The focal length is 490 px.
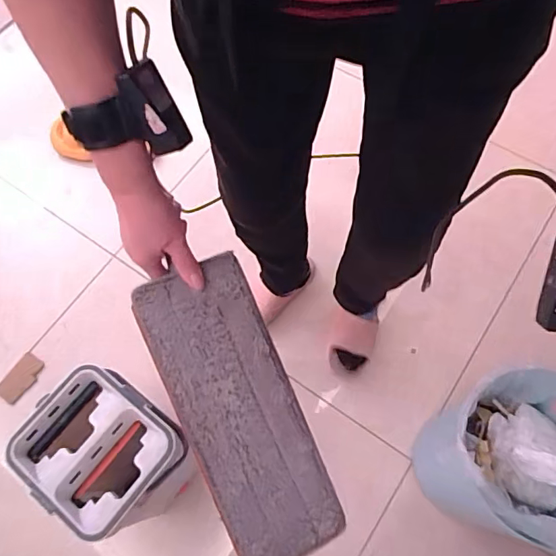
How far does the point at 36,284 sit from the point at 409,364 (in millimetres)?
1001

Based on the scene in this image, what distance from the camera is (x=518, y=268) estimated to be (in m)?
1.215

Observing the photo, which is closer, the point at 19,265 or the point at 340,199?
the point at 340,199

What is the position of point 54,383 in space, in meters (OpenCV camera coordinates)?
(-0.531, 0.252, 1.115)

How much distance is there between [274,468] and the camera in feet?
1.611

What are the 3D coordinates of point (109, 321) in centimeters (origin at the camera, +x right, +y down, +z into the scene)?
(-44.7, 11.5, 125.6)

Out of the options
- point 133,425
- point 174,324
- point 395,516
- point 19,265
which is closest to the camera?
point 174,324

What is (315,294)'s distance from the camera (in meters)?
1.121

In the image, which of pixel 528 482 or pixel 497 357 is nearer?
pixel 528 482

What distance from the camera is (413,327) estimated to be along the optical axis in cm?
114.7

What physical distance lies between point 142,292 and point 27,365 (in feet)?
2.595

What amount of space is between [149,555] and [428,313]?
2.614 feet

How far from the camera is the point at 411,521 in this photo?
984mm

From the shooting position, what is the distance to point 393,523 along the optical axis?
975 mm

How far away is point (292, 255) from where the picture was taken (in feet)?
3.158

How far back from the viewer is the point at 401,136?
549 mm

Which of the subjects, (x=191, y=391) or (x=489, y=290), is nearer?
(x=191, y=391)

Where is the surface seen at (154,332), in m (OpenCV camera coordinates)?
(-0.121, 0.054, 0.468)

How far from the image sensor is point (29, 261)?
135.4 centimetres

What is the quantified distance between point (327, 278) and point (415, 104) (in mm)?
652

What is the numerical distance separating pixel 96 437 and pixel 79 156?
2.976 ft

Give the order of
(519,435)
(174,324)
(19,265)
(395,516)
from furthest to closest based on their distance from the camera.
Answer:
(19,265)
(395,516)
(519,435)
(174,324)

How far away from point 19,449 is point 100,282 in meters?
0.640
